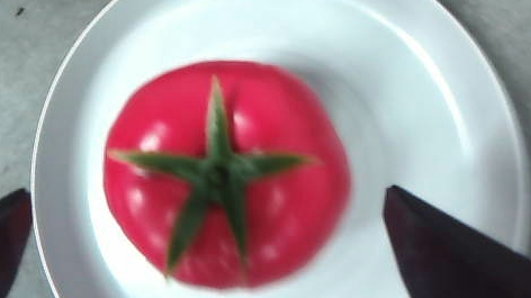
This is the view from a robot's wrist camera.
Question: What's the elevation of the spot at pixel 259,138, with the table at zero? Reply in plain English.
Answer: The spot at pixel 259,138 is 2.4 inches above the table.

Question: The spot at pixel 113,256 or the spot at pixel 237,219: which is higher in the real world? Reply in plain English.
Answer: The one that's higher is the spot at pixel 237,219.

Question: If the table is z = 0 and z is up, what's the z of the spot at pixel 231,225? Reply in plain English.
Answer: Relative to the table, the height of the spot at pixel 231,225 is 2.6 inches.

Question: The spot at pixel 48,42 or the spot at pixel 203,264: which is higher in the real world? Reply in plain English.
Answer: The one that's higher is the spot at pixel 203,264.

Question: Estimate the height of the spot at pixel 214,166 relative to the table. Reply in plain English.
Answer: Relative to the table, the height of the spot at pixel 214,166 is 2.6 inches.

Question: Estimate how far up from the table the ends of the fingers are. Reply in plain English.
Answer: The tool tip's height over the table is 3.5 inches.

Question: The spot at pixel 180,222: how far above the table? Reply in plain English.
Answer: The spot at pixel 180,222 is 2.7 inches above the table.

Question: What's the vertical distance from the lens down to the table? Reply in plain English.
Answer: The camera is 8.3 inches above the table.

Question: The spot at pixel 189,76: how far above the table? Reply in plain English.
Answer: Measured up from the table, the spot at pixel 189,76 is at 2.3 inches.

